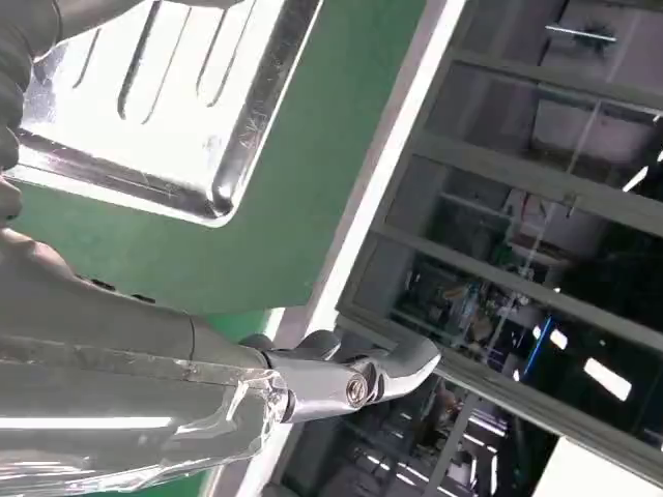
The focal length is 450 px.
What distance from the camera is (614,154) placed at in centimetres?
285.3

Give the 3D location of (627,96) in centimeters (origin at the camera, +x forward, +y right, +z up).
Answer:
(285.5, 186.8, 96.0)

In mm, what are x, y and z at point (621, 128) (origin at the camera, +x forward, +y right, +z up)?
(2865, 1835, 759)

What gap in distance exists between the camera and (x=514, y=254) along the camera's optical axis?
2.91 metres

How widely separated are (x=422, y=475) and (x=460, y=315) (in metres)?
1.05

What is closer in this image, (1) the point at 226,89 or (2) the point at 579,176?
(1) the point at 226,89

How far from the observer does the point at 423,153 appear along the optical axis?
313.2 cm

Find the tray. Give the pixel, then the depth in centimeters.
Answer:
(161,93), 23.4 centimeters

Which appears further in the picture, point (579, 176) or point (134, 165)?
point (579, 176)

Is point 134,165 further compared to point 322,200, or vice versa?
point 322,200

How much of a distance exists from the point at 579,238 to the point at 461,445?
1490 millimetres

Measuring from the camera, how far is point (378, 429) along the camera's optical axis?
297.0cm

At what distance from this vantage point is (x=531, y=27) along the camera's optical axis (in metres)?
3.11

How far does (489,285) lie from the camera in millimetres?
2915

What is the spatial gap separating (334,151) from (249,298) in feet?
0.72

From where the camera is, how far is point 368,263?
3082mm

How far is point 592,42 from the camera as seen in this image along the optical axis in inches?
117.47

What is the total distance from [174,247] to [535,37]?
343.2 cm
